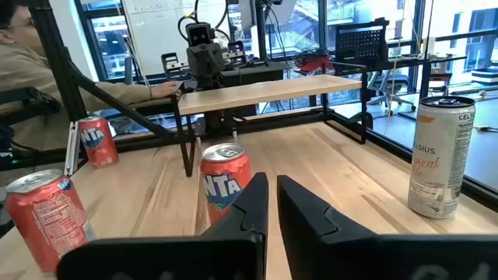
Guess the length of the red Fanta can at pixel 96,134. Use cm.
12.8
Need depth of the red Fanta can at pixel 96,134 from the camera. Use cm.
60.5
